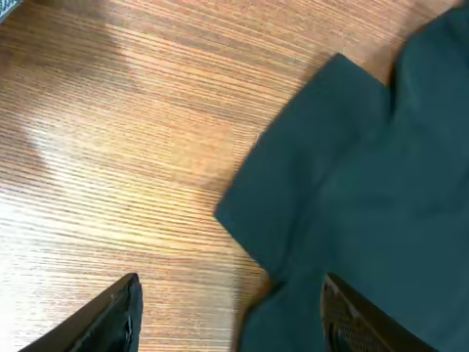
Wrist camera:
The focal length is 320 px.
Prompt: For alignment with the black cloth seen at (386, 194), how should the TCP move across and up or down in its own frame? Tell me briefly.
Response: It's 13 cm right and 6 cm down.

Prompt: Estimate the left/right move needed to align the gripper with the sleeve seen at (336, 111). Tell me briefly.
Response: Roughly 8 cm right for the sleeve seen at (336, 111).

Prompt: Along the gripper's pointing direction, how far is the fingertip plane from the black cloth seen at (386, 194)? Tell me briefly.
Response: The black cloth seen at (386, 194) is 17 cm ahead.

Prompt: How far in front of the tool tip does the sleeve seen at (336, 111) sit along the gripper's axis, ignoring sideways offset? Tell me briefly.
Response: 18 cm along the approach axis.

